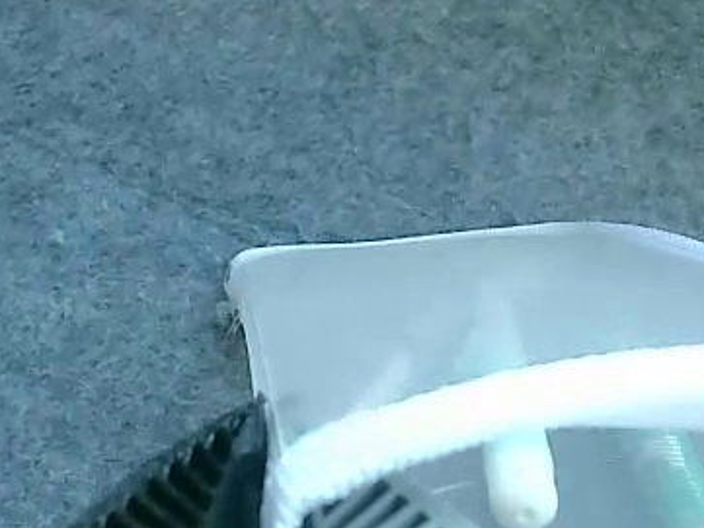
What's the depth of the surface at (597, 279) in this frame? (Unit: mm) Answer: 294 millimetres from the camera.
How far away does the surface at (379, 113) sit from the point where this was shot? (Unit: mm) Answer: Depth: 324 millimetres.
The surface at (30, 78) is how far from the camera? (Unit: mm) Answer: 325 millimetres, roughly.
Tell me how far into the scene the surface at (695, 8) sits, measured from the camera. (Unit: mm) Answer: 340 millimetres, roughly.
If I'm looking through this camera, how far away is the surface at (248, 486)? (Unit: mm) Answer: Maybe 124 millimetres.
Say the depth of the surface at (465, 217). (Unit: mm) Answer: About 313 millimetres.
